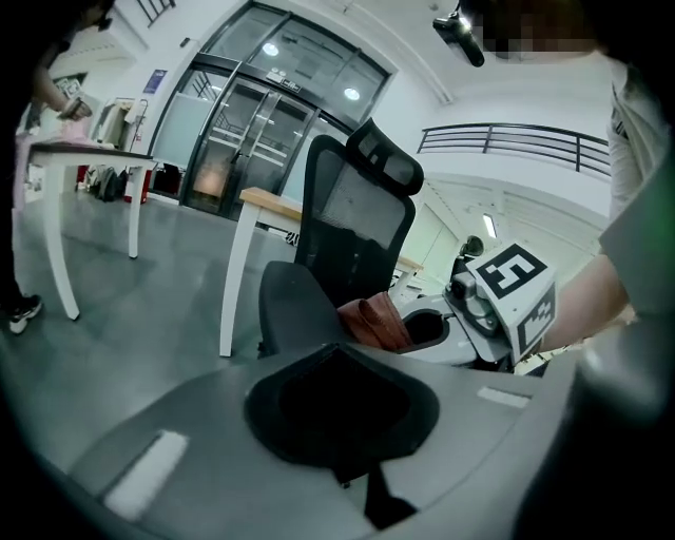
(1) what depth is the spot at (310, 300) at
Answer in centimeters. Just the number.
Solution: 18.1
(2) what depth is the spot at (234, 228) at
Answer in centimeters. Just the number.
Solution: 222.6
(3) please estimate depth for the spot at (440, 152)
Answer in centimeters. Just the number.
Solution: 248.8
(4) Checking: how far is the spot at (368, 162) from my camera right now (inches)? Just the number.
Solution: 18.5
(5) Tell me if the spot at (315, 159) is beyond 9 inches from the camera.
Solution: Yes
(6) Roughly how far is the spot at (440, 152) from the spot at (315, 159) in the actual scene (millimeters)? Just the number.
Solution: 3607
